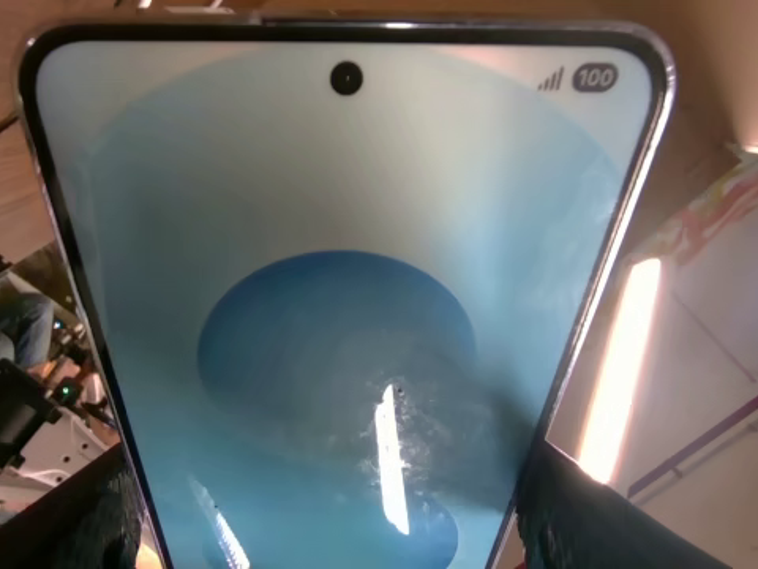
Image vertical correction to aim the gripper at the phone = Up.
the phone sideways distance from gripper = Right 2mm.
